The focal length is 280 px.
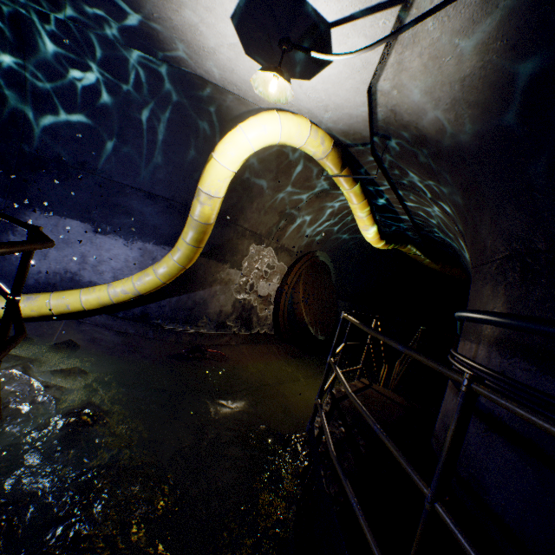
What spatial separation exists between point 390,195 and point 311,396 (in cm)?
477

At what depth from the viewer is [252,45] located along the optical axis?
10.00 feet

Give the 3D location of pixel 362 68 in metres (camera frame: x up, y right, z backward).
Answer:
(2.19, 0.89, -2.90)

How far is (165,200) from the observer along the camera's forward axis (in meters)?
5.44

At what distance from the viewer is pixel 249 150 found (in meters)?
3.88

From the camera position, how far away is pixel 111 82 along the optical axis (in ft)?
14.3

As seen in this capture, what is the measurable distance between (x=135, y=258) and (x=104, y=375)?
7.28 ft

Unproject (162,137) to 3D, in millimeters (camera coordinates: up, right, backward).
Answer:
(2480, -2035, -4914)

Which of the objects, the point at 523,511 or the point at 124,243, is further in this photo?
the point at 124,243

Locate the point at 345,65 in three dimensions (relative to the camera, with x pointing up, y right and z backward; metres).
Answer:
(2.24, 0.72, -2.93)

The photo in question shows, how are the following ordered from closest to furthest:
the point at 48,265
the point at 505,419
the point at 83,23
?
the point at 505,419
the point at 83,23
the point at 48,265

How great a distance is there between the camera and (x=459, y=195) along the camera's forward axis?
11.5 feet

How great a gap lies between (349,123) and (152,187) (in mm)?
3752

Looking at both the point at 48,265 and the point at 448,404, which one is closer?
the point at 448,404

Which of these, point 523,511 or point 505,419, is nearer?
point 523,511

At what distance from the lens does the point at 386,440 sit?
1.51m

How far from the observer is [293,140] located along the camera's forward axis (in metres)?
4.01

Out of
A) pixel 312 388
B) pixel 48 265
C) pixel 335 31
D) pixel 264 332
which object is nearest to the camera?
pixel 335 31

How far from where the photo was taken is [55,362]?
4180mm

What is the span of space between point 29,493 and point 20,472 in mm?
327

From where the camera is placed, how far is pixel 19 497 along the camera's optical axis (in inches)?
85.0

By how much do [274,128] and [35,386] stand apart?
4.32m

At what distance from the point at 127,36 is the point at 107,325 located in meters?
4.62
